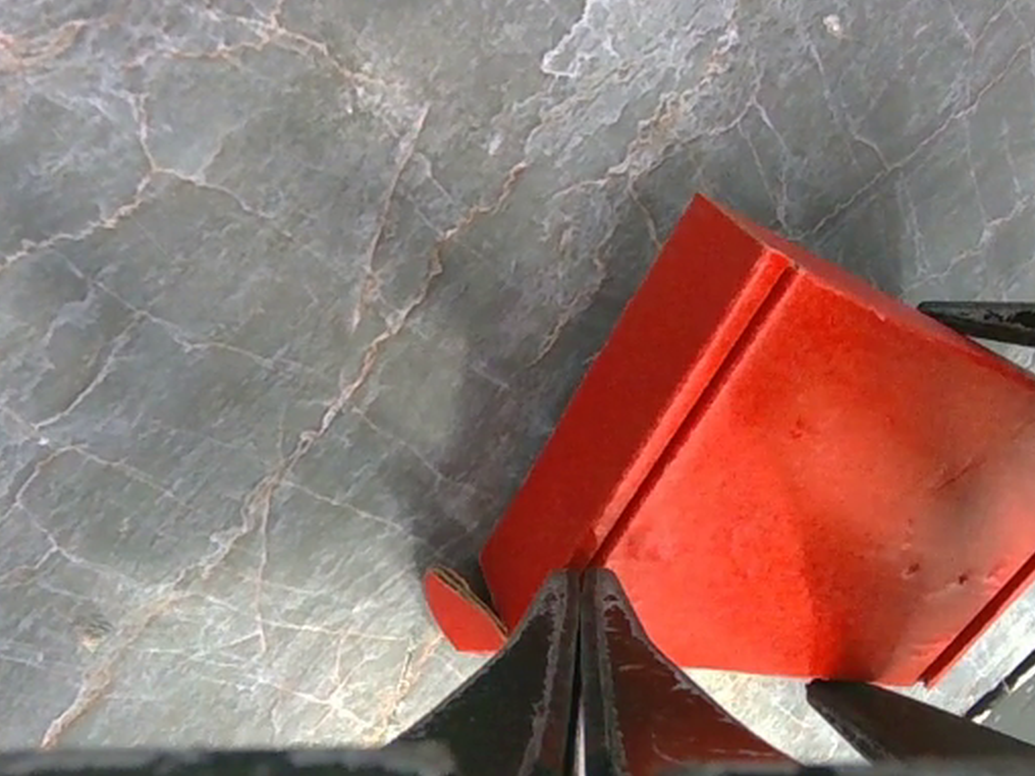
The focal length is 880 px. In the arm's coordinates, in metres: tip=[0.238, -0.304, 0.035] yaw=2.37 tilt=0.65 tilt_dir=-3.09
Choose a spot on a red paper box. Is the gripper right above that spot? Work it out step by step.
Red paper box: at (826, 479)
Spot straight below the gripper: (534, 537)
Gap right in the image: about 0.048 m
Gap up in the image: about 0.011 m
Image right, in the arm's axes = (cos(yaw), sin(yaw)) = (cos(2.37), sin(2.37)) = (-0.717, 0.697)
Image up, in the arm's axes = (-sin(yaw), cos(yaw)) = (-0.697, -0.717)
Move = gap right * image right + gap up * image up = 0.048 * (-0.717, 0.697) + 0.011 * (-0.697, -0.717) = (-0.042, 0.026) m
Goal = tip + move = (0.238, -0.304) + (-0.042, 0.026) = (0.196, -0.278) m
Length of the move = sqrt((-0.042)^2 + 0.026^2) = 0.049 m
Lined up (within 0.02 m)? 0.049 >= 0.02, so no
